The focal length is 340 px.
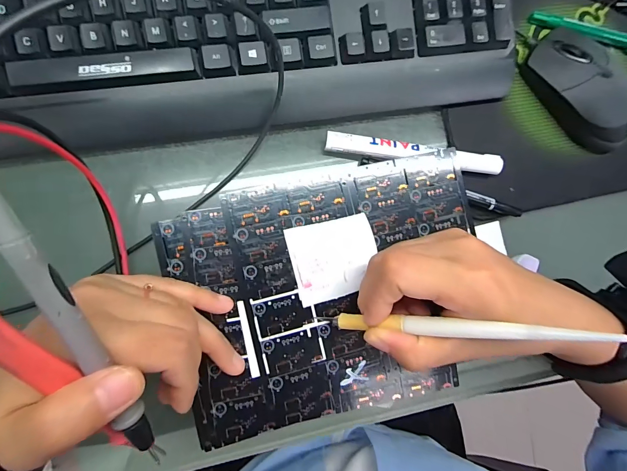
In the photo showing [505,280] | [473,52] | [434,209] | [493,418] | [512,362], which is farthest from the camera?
[493,418]

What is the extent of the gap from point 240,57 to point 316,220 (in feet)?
0.40

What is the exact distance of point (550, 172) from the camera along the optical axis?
11.77 inches

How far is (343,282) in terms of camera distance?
0.726 ft

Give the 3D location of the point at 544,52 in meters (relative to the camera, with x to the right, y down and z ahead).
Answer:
(0.188, -0.149, 0.277)

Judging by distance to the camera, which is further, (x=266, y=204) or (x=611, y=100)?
(x=611, y=100)

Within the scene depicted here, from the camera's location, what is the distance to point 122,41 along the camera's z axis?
21.8cm

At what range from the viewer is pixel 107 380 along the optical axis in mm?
127

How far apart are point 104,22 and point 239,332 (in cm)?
21.5

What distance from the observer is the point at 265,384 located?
213mm

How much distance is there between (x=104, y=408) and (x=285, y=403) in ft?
0.38

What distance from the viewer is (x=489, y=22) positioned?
0.26 meters

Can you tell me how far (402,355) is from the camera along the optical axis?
18.5cm

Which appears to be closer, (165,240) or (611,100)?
(165,240)

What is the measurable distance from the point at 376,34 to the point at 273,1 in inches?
2.96

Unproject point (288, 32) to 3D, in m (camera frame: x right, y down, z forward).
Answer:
(-0.017, -0.139, 0.233)

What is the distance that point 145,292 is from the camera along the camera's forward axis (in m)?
0.18

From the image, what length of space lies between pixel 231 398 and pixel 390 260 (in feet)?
0.44

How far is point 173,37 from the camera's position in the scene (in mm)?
223

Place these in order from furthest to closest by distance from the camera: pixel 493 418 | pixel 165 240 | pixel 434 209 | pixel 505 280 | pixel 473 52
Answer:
pixel 493 418
pixel 473 52
pixel 434 209
pixel 165 240
pixel 505 280

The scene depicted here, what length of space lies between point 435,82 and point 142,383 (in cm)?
27.4

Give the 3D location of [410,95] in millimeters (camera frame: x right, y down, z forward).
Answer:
(76, -110, 267)

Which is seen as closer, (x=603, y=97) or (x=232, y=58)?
(x=232, y=58)
